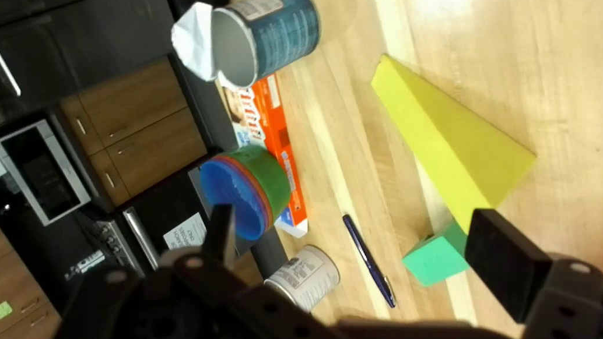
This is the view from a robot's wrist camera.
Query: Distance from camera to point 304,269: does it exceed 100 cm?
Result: no
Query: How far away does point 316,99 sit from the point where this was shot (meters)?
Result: 0.483 m from the camera.
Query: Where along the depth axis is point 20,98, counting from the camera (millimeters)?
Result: It's about 2020 mm away.
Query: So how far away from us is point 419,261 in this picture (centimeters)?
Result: Maybe 43.6 cm.
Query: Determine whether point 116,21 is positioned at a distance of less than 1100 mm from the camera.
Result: no
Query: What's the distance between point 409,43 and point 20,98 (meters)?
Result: About 2.227 m, straight-line.
